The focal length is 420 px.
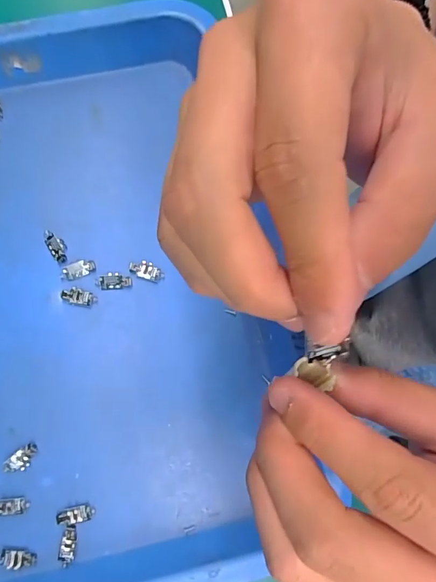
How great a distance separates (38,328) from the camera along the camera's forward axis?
11.91 inches

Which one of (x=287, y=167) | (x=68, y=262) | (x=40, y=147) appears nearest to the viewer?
(x=287, y=167)

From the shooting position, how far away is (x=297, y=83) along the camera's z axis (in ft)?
0.333

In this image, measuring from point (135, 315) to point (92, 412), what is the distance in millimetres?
80

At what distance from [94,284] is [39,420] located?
0.356ft

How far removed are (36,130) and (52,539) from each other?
0.322 meters

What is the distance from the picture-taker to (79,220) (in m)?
0.332

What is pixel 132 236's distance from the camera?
333mm

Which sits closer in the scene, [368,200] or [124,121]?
[368,200]

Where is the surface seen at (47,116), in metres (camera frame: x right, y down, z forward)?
(-0.146, -0.147, 0.364)

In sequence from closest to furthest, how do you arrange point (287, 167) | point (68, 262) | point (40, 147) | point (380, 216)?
point (287, 167) < point (380, 216) < point (68, 262) < point (40, 147)

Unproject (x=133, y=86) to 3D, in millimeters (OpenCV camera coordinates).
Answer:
(-75, -175, 379)

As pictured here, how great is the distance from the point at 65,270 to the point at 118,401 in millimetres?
109

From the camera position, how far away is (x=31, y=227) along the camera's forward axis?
0.326 m

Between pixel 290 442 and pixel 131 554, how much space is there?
211mm

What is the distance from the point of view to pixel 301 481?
12.1cm

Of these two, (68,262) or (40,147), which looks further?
(40,147)

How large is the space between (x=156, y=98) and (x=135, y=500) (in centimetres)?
33.0

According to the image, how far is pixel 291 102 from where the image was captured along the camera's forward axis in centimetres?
10.2

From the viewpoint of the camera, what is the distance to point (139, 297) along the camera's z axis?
319 millimetres

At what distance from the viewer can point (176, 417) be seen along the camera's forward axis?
0.991 feet

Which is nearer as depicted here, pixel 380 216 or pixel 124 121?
pixel 380 216

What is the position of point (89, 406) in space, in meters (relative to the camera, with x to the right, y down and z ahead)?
(-0.095, 0.086, 0.294)
